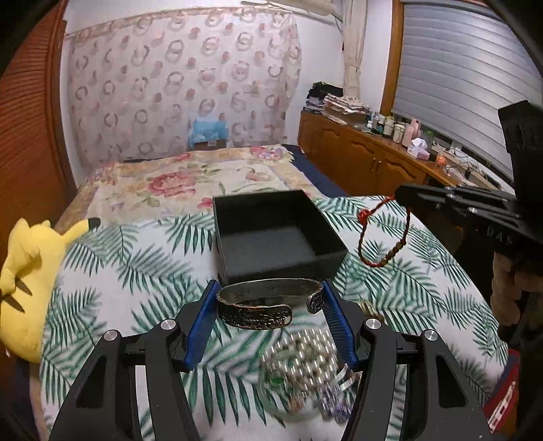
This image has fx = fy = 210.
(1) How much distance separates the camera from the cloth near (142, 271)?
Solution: approx. 22.5 centimeters
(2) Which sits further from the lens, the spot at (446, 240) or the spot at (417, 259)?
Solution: the spot at (446, 240)
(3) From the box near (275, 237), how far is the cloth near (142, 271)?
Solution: approx. 18.7 centimeters
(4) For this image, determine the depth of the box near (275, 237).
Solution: approx. 29.5 centimeters
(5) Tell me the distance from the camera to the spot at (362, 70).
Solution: approx. 148.3 centimeters
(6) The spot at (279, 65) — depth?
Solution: approx. 155.8 centimeters
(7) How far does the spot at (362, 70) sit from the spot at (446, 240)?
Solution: approx. 175.8 centimeters
